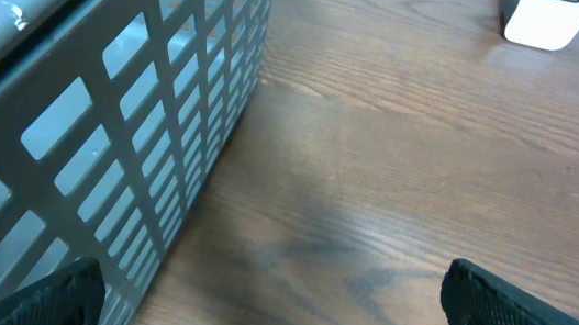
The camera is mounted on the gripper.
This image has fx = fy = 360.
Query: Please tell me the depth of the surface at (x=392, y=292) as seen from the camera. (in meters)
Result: 0.317 meters.
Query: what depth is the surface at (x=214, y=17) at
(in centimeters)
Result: The surface at (x=214, y=17) sits about 18.6 centimeters away.
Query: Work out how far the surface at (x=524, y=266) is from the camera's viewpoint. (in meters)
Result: Depth: 0.344 meters.
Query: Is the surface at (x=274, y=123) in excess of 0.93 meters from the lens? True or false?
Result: False
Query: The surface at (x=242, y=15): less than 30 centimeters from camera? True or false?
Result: True
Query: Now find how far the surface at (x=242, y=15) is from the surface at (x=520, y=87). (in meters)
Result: 0.417 meters
